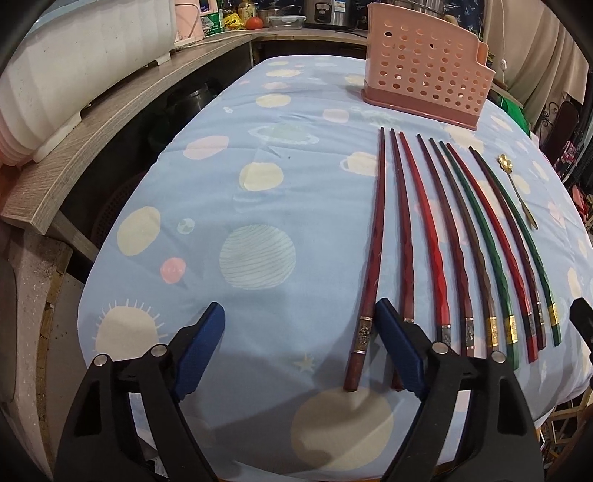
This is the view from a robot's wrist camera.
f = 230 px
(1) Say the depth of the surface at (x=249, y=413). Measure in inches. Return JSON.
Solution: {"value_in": 3.5}
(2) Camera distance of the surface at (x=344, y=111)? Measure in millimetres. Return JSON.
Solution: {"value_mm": 235}
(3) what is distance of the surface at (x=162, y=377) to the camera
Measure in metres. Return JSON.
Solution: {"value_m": 0.056}
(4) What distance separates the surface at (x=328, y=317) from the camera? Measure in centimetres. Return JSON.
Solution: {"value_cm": 11.7}
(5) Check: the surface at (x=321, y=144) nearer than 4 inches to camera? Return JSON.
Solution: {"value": false}
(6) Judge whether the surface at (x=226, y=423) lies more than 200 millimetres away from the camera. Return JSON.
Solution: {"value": false}
